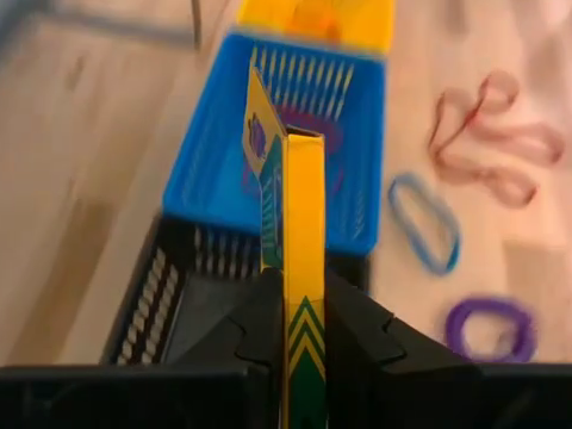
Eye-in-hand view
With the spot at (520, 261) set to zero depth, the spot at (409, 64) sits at 9.1 centimeters.
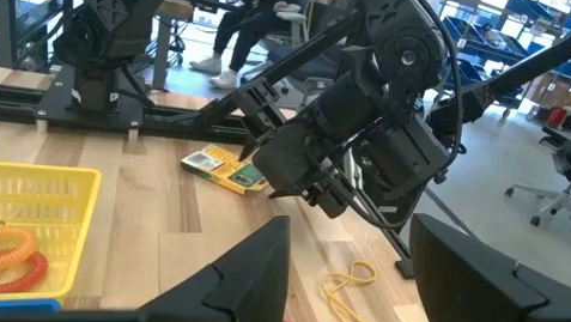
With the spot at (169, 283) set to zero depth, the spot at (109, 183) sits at 10.7 centimeters.
